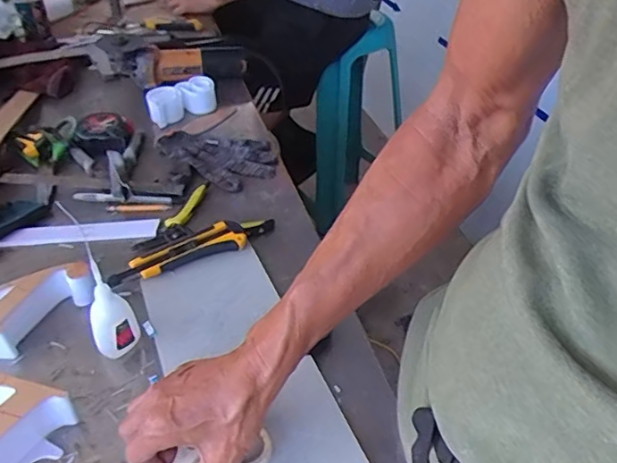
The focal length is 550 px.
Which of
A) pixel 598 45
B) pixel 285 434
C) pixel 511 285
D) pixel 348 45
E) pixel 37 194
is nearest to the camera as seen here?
pixel 598 45

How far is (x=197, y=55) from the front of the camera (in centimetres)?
106.2

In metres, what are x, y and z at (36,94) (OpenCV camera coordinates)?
(-0.503, -0.253, 1.012)

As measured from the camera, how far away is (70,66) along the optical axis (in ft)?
3.579

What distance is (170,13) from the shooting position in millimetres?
1374

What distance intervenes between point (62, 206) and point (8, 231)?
7.3 cm

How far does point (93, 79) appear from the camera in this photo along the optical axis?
1108 mm

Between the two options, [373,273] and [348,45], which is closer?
[373,273]

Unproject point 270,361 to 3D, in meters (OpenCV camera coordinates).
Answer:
(-0.027, 0.092, 0.394)

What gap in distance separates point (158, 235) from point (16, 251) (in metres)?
0.175

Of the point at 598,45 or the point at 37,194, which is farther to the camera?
the point at 37,194

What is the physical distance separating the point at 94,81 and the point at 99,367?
0.744 metres

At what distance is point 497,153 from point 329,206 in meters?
1.430

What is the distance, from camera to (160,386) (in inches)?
16.13

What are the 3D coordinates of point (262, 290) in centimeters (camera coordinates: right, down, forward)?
(-5.2, 6.7, 62.6)

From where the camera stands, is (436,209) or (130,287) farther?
(130,287)

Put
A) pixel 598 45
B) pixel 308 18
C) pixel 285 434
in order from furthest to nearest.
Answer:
pixel 308 18 → pixel 285 434 → pixel 598 45

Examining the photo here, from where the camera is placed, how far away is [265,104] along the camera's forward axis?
144.5cm

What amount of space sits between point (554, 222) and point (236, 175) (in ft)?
1.941

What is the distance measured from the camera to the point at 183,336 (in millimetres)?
566

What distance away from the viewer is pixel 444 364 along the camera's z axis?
308 millimetres

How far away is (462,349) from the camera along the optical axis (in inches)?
11.59

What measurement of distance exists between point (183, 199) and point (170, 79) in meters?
0.404
